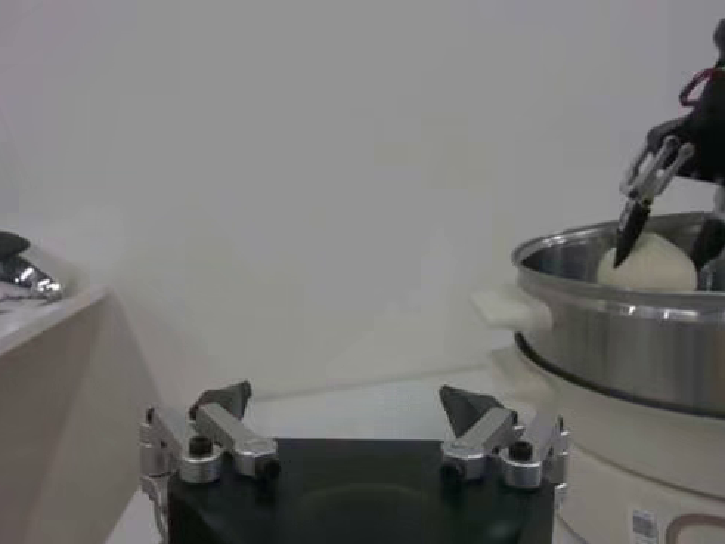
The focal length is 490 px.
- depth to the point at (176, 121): 25.0 in
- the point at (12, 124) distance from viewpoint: 24.4 in
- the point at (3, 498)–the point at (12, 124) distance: 23.5 in
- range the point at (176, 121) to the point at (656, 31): 25.4 in
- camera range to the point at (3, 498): 29.5 in
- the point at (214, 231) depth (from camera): 26.4 in
